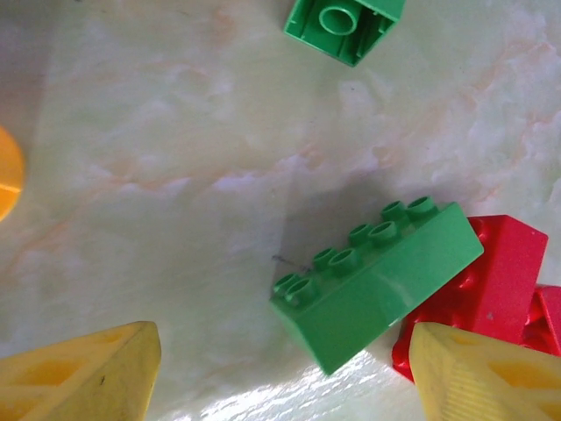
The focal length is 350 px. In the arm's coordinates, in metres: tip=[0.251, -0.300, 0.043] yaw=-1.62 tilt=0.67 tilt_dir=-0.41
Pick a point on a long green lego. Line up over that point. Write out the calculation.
Long green lego: pixel (377, 281)
Going straight down, the gripper lands at: (281, 316)
Error right in the picture ≈ 0.026 m
Error up in the picture ≈ 0.010 m
Picture right, in the arm's axes = (cos(yaw), sin(yaw)) = (cos(-1.62), sin(-1.62)) = (-0.049, -0.999)
Picture up, in the arm's axes = (-sin(yaw), cos(yaw)) = (0.999, -0.049)
Move = error right × picture right + error up × picture up = 0.026 × (-0.049, -0.999) + 0.010 × (0.999, -0.049) = (0.009, -0.026) m
New position = tip + move = (0.251, -0.300) + (0.009, -0.026) = (0.260, -0.326) m
Length of the move = √(0.009² + (-0.026)²) = 0.028 m
Lined up before moving (within 0.02 m)? 0.028 ≥ 0.02, so no
